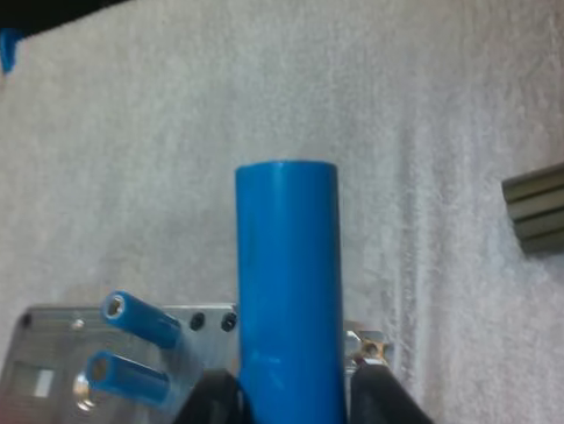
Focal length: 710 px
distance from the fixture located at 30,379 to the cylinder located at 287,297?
39 centimeters
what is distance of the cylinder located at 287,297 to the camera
10 centimeters
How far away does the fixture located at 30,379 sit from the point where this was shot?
45 centimeters
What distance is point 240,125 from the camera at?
53 centimeters
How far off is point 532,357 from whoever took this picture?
36 centimeters
